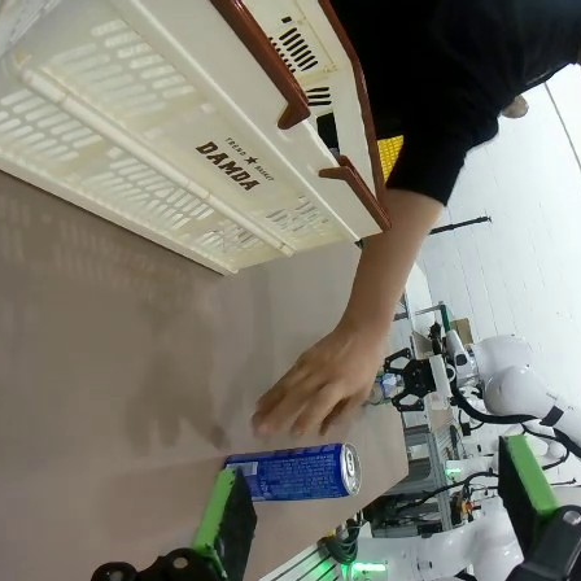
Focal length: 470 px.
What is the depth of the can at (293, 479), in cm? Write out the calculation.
Physical size: about 5.0 cm
Edges: (290, 448), (296, 500)
Size in the image = sqrt((296 - 290)^2 + (500 - 448)^2) = 52 px
Distance from the camera = focal length * physical size / size in the image = 470 * 5.0 / 52 = 45.2 cm
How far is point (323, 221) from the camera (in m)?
0.444
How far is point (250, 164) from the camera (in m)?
0.332
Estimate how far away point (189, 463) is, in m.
0.402
